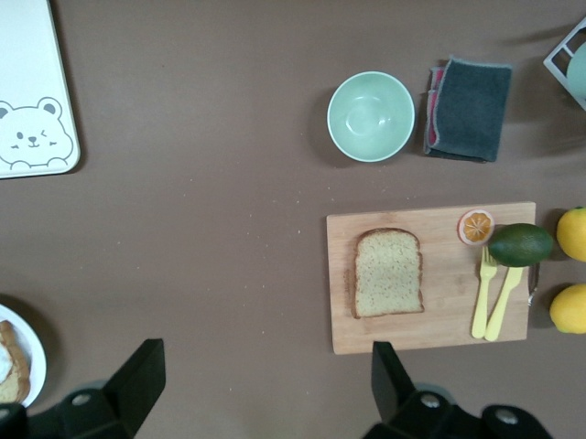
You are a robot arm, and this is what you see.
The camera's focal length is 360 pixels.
The gripper's remaining advance to be level with the green bowl near column 371, row 110 is 37.7 cm.
From the wrist cam's viewpoint, getting the tool on the green bowl near column 371, row 110 means going up.
Compared with the fingertips, the green bowl near column 371, row 110 sits off to the side by 12.6 cm right.
